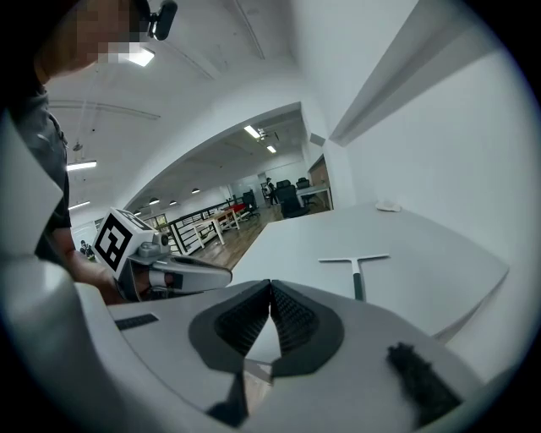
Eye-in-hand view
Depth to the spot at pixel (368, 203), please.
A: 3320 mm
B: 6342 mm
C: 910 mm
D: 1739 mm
C: 910 mm
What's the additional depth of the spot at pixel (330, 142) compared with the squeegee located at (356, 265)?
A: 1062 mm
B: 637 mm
A: 1062 mm
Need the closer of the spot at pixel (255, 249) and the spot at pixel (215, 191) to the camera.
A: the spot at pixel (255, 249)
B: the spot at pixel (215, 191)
A: the spot at pixel (255, 249)
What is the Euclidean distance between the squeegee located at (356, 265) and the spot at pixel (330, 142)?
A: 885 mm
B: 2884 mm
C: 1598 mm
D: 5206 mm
C: 1598 mm
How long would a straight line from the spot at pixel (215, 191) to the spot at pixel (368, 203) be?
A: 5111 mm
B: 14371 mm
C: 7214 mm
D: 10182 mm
A: 5111 mm
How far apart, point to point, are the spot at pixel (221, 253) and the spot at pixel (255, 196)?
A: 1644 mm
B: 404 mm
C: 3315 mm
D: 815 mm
C: 3315 mm
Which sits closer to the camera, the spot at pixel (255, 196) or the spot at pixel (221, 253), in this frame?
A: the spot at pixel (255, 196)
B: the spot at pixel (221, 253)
B: the spot at pixel (221, 253)
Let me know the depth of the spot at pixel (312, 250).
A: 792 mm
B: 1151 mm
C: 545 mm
C: 545 mm
